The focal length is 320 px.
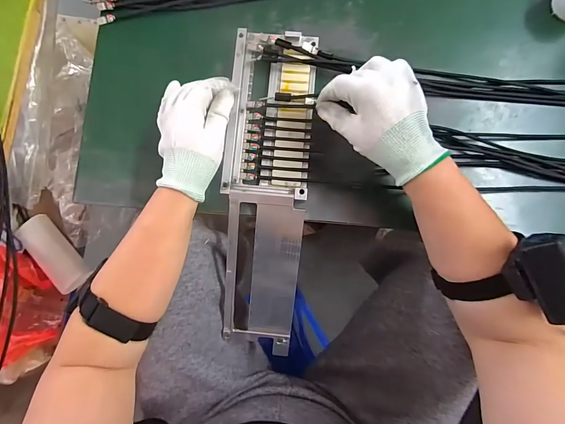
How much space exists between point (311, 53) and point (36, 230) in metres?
0.67

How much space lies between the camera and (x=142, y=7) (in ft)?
1.29

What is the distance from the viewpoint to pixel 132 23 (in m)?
0.39

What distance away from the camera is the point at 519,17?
40.7 centimetres

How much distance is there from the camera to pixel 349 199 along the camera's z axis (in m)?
0.39

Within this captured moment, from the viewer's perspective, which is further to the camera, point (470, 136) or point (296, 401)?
point (296, 401)

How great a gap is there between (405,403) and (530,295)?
20.9cm

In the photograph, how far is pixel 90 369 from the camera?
281mm

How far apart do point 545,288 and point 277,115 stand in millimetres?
300

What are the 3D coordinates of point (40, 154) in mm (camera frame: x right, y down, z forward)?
(-376, -89, 465)

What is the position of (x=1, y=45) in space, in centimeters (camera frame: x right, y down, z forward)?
(-35.5, -21.0, 37.5)

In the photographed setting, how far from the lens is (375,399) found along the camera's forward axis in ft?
1.37

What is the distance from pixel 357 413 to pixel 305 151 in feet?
1.14

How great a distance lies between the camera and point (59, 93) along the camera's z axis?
0.66m

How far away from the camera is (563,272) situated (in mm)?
266

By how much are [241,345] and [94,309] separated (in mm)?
217

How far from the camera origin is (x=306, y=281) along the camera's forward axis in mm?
1039

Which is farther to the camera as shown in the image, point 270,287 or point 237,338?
point 237,338

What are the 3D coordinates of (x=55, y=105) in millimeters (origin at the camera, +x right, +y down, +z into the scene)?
(-488, -227, 647)

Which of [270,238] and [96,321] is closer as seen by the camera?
[96,321]

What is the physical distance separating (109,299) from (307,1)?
419mm
